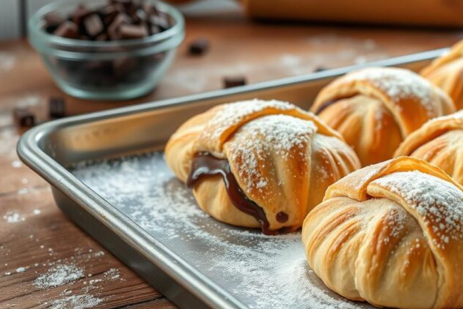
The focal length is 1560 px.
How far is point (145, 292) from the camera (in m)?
0.943
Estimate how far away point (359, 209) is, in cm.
94.1
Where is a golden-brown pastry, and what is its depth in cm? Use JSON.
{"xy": [404, 239], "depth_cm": 91.7}
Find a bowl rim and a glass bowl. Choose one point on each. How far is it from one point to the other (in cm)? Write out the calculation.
Bowl rim: at (101, 45), depth ≈ 116.8 cm
Glass bowl: at (105, 57), depth ≈ 117.4 cm
Difference across the image ≈ 0.8 cm
Depth difference = 117.4 − 116.8 = 0.6 cm
Straight-line distance = √(difference across the image² + depth difference²) = √(0.8² + 0.6²) = 1.0 cm
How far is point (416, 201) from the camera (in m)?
0.916
